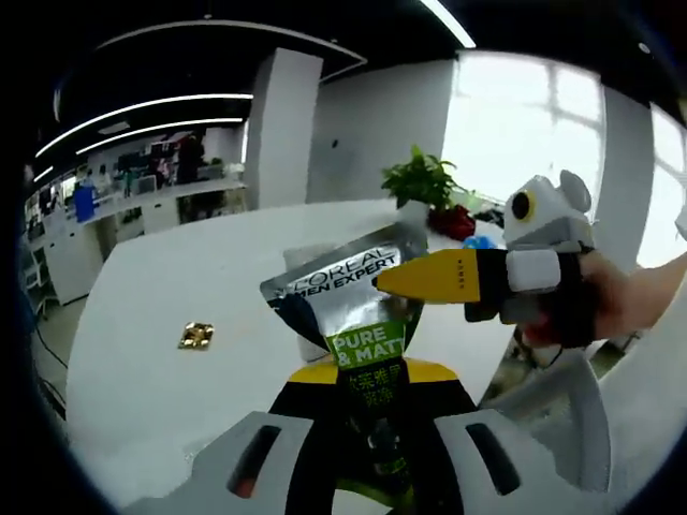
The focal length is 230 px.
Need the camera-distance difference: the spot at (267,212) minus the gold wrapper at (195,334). 0.725 m
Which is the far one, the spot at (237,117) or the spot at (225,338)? the spot at (237,117)
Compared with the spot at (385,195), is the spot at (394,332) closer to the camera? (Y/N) Y
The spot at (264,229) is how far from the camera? 0.811 m
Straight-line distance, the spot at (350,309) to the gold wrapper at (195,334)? 0.355 m
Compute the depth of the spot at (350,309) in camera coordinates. 0.112 m
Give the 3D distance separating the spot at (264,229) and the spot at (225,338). 0.583 m
